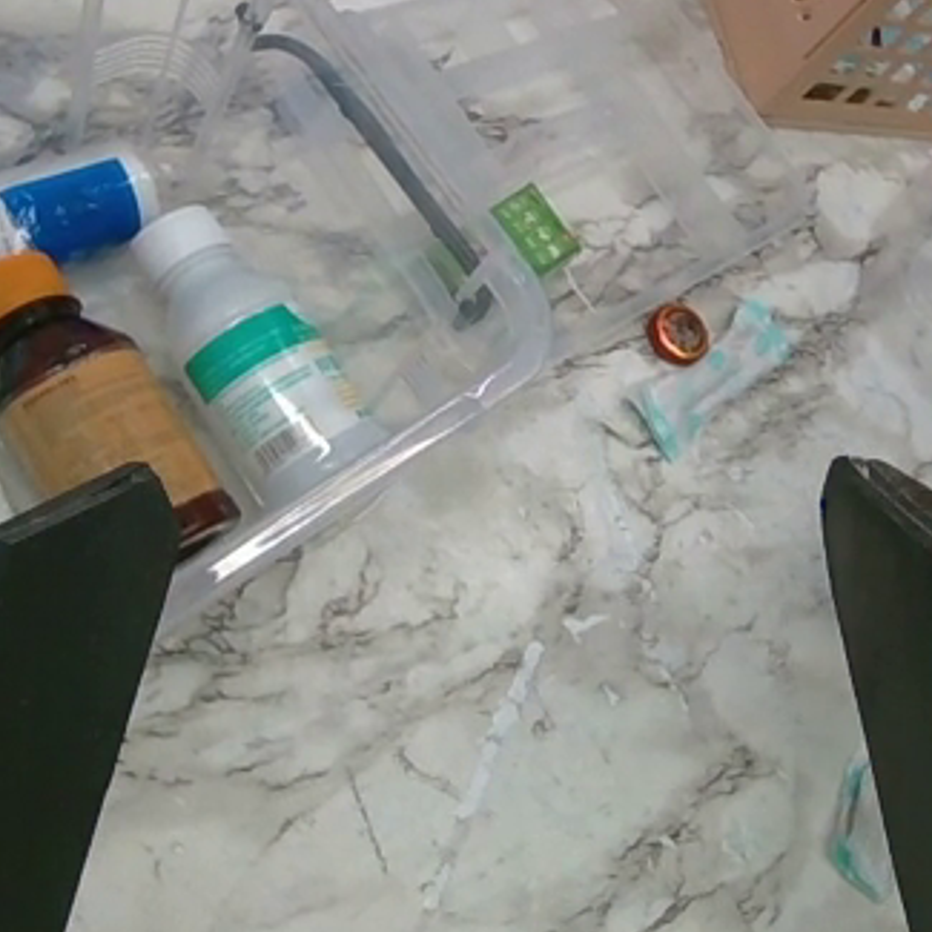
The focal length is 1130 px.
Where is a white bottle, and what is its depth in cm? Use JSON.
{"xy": [262, 371], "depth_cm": 33.1}
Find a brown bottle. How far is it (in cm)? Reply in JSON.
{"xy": [84, 408], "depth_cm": 30.3}
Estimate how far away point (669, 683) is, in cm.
39.9
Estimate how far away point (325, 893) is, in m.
0.322
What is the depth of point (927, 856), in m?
0.112
